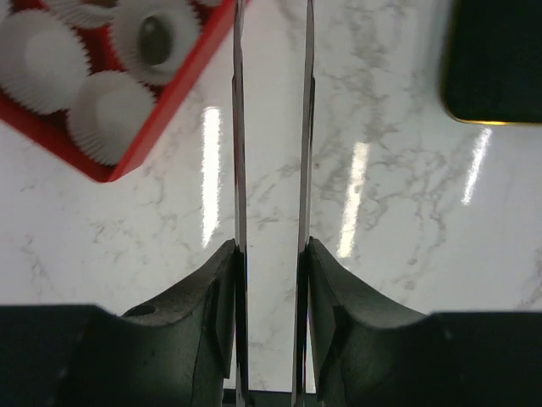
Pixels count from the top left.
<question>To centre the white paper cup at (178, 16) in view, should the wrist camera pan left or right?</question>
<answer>left</answer>
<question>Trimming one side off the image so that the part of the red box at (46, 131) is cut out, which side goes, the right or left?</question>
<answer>left</answer>
